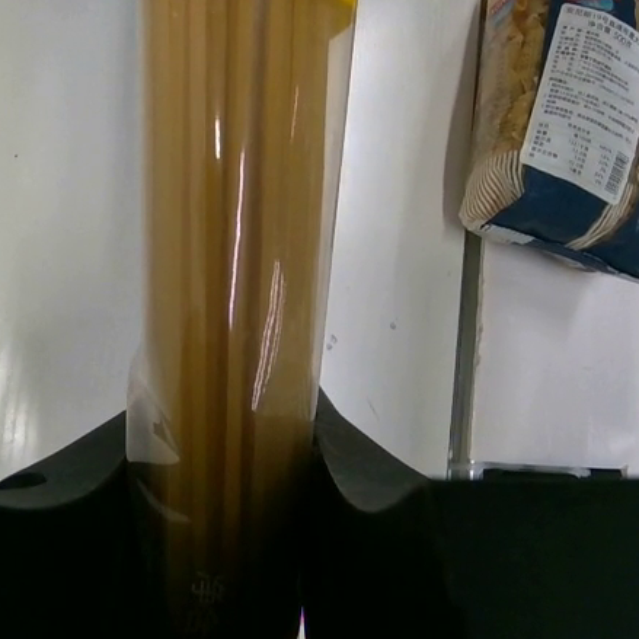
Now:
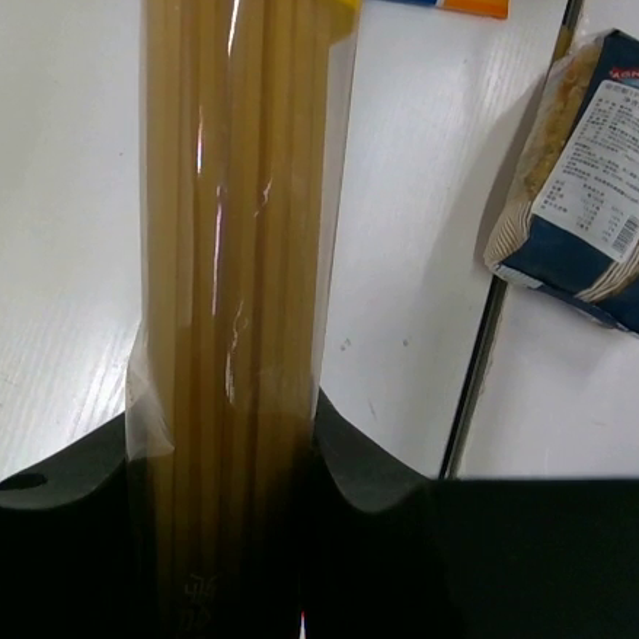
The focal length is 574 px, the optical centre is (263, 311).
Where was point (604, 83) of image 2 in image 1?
[565, 7]
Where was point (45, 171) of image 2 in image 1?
out of view
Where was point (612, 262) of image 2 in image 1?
[606, 205]
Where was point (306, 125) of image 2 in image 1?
moved
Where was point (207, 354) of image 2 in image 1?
moved
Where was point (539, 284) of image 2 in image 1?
[530, 239]
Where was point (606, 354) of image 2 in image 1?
[582, 297]
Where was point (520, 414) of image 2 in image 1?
[515, 376]
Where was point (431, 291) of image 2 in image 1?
[409, 263]
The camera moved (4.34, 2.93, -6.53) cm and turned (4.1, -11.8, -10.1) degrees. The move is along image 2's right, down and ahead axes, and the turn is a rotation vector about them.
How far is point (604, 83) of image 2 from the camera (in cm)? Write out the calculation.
In image 1: (565, 7)
Lens distortion: small
Corrected for the turn = (565, 7) rotated by (-4.1, 11.8, 10.1) degrees = (777, 90)
Disparity in x = 777 - 604 = 173 px
Pixels from centre = 777 - 263 = 514 px
Depth = (focal length * move right - pixels from centre * move ahead) / disparity = (574 * 4.34 - 514 * (-6.53)) / 173 = (2491.16 - (-3356.42)) / 173 = 5847.58 / 173 = 33.8 cm
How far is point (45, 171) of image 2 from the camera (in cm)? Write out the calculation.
In image 1: out of view, so can't triangulate
Depth by eye ≈ 34.8 cm
